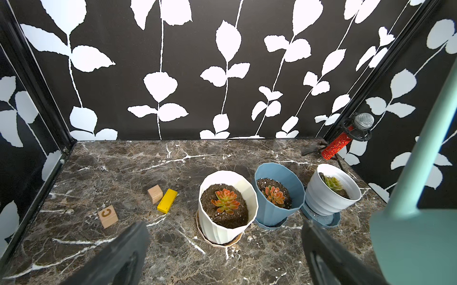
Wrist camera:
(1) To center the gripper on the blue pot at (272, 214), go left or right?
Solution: right
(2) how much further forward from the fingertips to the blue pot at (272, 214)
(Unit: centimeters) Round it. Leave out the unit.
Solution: 21
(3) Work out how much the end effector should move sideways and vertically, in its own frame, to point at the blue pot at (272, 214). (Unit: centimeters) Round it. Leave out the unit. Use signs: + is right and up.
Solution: [12, -25]
